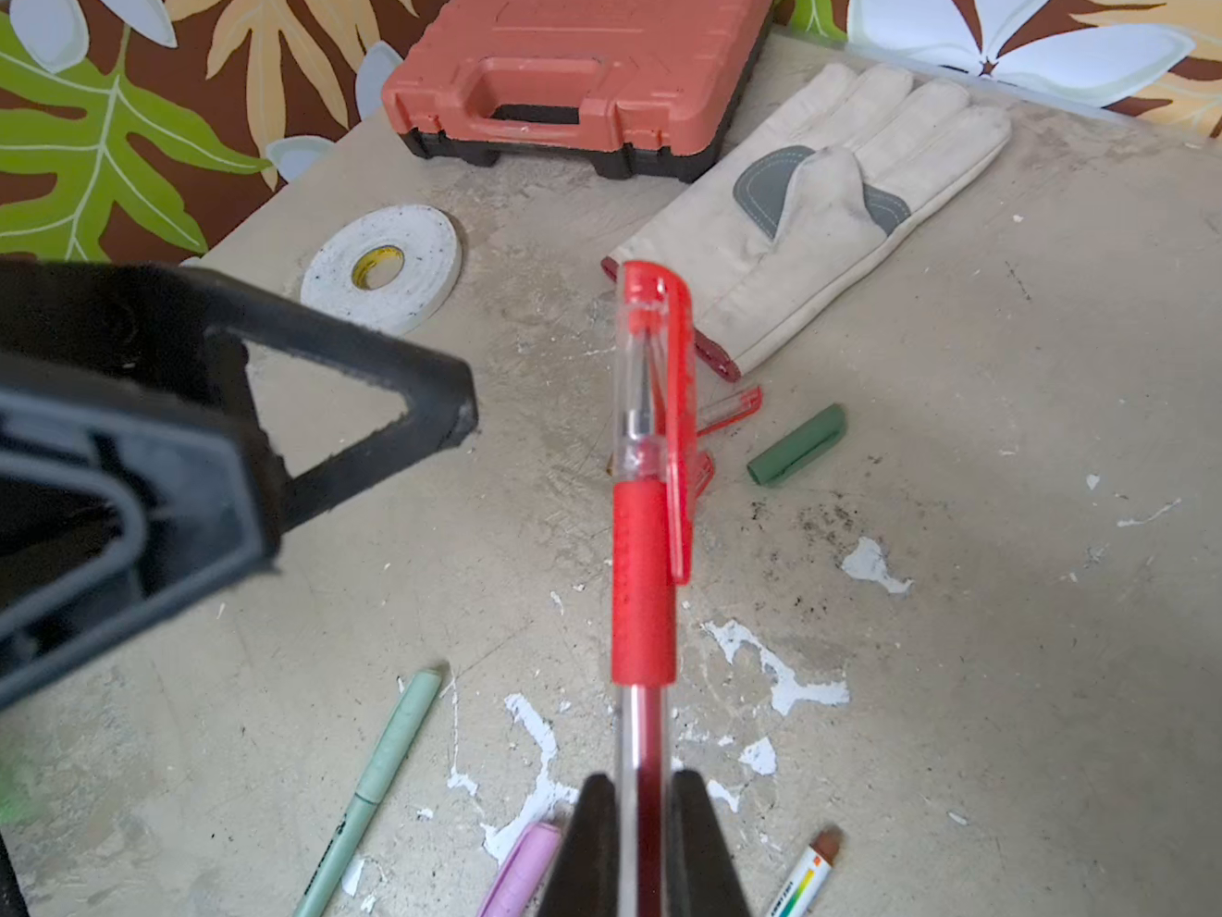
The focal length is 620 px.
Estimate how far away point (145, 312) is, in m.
0.139
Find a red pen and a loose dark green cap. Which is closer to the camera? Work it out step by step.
Red pen: at (643, 577), depth ≈ 9.6 cm
Loose dark green cap: at (795, 446), depth ≈ 32.2 cm
Comparison: 9.6 < 32.2
Closer: red pen
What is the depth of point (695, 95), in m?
0.397
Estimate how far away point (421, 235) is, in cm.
46.2
